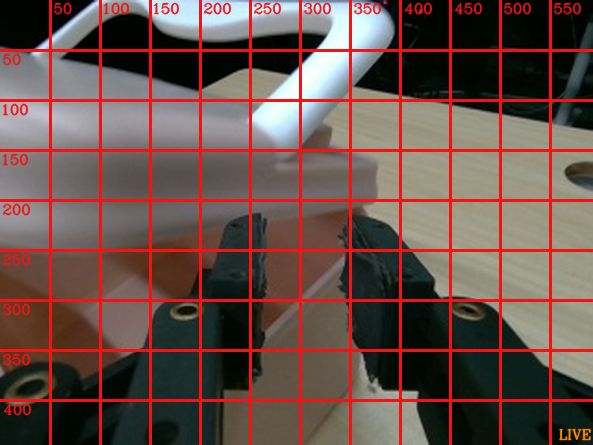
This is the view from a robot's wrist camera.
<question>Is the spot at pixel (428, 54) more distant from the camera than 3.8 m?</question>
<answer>no</answer>
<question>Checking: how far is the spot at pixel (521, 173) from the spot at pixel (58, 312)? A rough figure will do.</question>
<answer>approx 0.43 m</answer>
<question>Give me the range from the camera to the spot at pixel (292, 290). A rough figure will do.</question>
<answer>Roughly 0.29 m.</answer>
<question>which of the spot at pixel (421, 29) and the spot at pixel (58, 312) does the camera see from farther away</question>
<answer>The farther one is the spot at pixel (421, 29).</answer>
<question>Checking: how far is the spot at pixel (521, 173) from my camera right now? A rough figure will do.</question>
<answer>Depth: 0.40 m.</answer>
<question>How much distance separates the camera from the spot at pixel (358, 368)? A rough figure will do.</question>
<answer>Around 0.25 m.</answer>
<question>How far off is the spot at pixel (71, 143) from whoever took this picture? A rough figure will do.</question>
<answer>About 0.10 m from the camera.</answer>
